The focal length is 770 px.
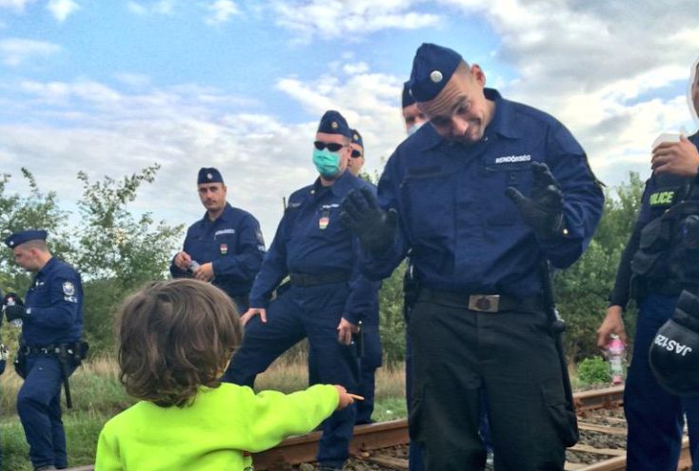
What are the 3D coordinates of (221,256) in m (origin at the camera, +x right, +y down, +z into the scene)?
(-1.20, 0.20, 7.27)

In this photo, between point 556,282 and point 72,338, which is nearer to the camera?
point 72,338

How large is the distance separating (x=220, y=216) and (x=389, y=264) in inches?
168

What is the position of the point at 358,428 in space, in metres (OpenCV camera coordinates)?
(0.07, 1.58, 6.31)

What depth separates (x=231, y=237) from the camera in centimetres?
723

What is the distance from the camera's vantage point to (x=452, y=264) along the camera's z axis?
3.10 meters

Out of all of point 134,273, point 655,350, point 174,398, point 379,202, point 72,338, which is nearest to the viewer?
point 174,398

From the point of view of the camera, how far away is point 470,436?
3.06 m

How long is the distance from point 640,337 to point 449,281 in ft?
3.16

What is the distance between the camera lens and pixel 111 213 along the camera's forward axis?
20527 mm

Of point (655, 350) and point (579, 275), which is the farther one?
point (579, 275)

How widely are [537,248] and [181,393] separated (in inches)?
59.2

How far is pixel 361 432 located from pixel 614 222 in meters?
21.0

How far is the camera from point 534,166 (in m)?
2.73

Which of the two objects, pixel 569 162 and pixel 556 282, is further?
pixel 556 282

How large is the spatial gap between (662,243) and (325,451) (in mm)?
2869

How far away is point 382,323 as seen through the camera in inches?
723

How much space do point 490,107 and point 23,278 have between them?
2015 cm

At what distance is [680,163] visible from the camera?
10.4 feet

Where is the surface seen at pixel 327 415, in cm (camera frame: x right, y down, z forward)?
(-8, 62, 265)

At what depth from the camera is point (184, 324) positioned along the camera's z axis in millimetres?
2385

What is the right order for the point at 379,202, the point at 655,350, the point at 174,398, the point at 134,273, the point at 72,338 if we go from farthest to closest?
1. the point at 134,273
2. the point at 72,338
3. the point at 379,202
4. the point at 655,350
5. the point at 174,398

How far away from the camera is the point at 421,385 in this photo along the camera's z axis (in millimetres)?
3145
